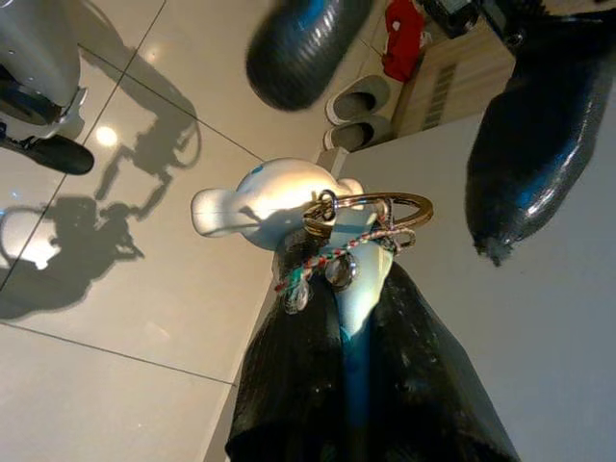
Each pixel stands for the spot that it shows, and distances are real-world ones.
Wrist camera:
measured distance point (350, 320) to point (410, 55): 1.179m
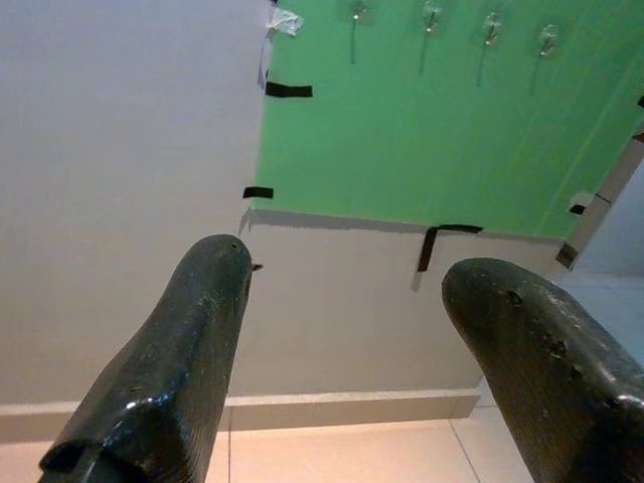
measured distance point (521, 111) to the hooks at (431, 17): 0.199m
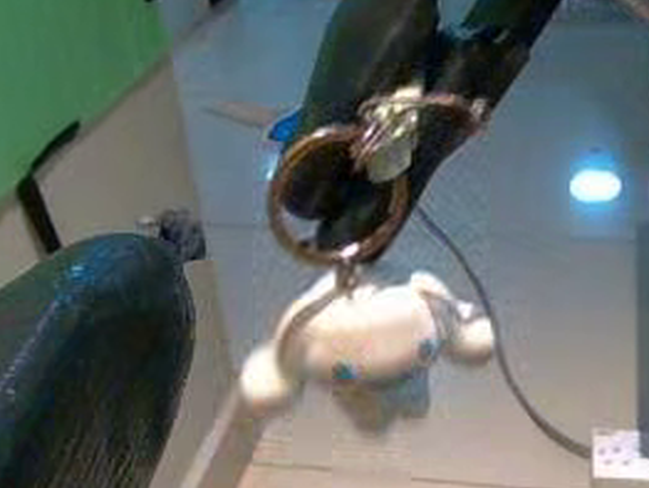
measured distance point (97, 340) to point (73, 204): 0.817m
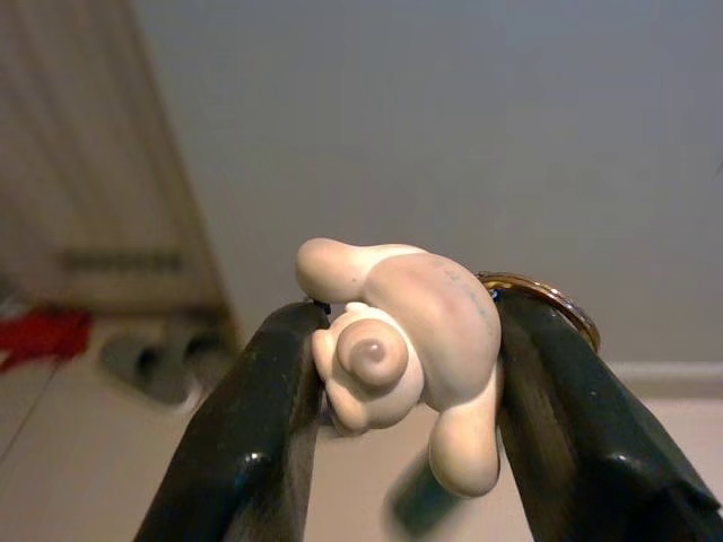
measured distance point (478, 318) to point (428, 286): 0.010m
